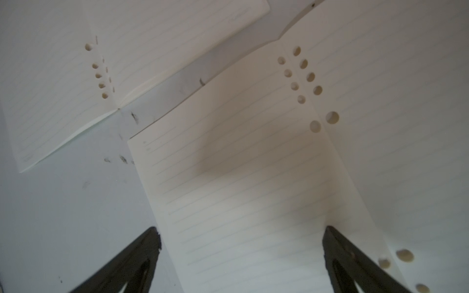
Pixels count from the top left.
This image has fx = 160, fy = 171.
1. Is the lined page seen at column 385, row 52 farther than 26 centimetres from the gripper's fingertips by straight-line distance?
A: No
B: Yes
A
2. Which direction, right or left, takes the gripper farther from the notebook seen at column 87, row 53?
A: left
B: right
B
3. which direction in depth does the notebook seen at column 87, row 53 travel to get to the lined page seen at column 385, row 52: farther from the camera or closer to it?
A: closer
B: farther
A
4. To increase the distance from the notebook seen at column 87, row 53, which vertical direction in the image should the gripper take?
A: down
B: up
A
